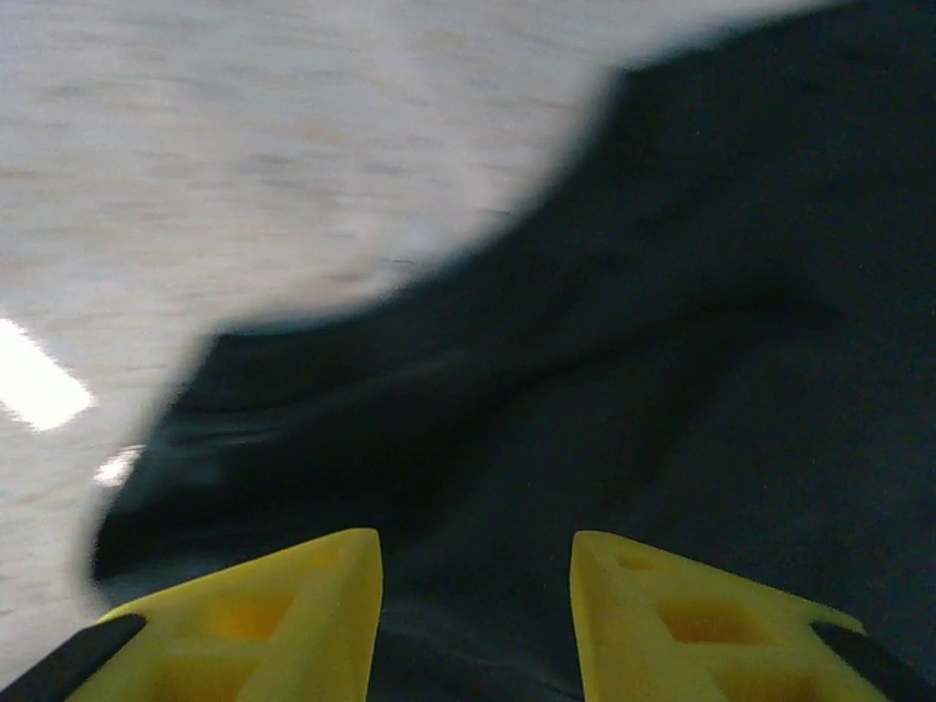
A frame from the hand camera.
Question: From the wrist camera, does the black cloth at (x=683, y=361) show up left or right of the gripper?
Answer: Right

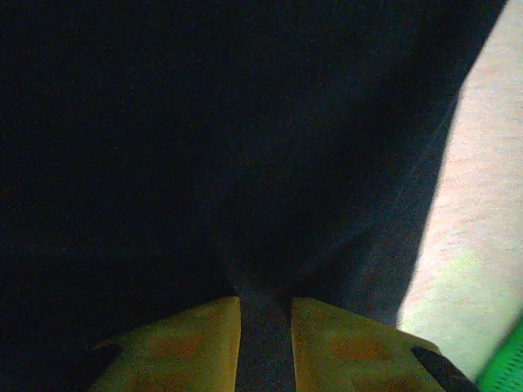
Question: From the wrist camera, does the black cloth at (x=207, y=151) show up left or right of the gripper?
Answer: Left

